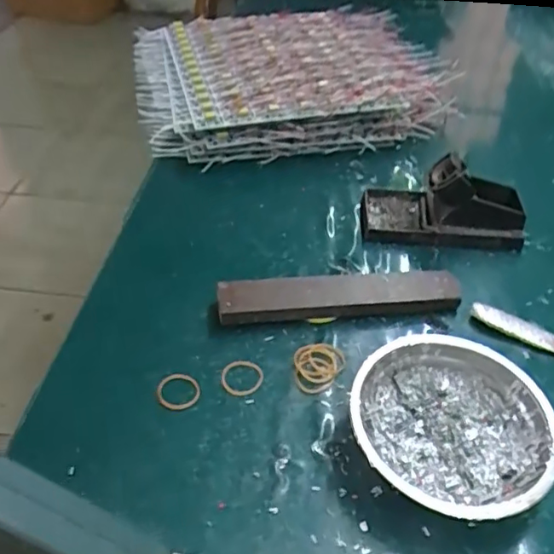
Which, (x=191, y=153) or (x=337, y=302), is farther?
(x=191, y=153)

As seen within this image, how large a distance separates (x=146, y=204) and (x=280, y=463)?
283mm

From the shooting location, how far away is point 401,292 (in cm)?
45.5

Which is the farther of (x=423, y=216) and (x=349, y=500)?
(x=423, y=216)

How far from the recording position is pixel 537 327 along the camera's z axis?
1.477 ft

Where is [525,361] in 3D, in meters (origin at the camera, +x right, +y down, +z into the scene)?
(0.191, 0.065, 0.433)

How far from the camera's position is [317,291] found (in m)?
0.45

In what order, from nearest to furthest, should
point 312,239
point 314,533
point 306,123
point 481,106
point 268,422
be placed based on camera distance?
point 314,533 → point 268,422 → point 312,239 → point 306,123 → point 481,106

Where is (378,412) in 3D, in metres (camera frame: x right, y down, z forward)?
(0.069, 0.092, 0.384)

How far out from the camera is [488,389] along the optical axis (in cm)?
39.4

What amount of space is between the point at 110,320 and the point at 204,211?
0.559ft

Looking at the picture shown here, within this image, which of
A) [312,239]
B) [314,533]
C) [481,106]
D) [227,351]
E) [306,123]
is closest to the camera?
[314,533]

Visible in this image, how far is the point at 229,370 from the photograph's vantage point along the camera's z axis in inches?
16.67

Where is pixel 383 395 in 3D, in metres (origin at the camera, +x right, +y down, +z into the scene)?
(0.074, 0.082, 0.392)

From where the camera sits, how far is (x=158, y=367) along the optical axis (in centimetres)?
41.7

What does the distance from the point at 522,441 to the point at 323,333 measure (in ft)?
0.52

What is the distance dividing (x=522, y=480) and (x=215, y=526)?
7.35 inches

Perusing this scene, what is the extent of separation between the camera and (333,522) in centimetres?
34.2

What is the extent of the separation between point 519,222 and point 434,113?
20.1cm

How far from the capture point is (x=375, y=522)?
13.49 inches

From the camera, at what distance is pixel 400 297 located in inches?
17.79

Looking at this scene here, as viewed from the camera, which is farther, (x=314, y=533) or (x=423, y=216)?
(x=423, y=216)

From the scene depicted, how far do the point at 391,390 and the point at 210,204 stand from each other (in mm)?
268
